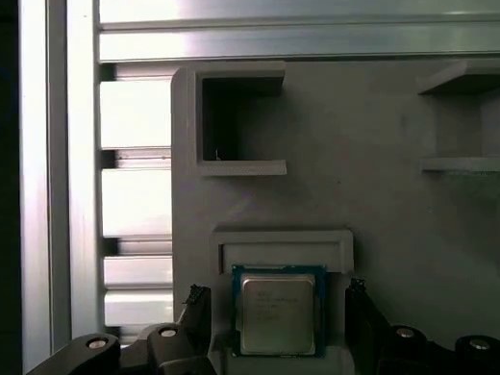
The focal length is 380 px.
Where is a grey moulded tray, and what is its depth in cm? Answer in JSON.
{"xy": [499, 115], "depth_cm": 15.1}
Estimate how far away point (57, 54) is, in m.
0.175
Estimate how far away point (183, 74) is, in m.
0.168
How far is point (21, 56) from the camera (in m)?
0.173
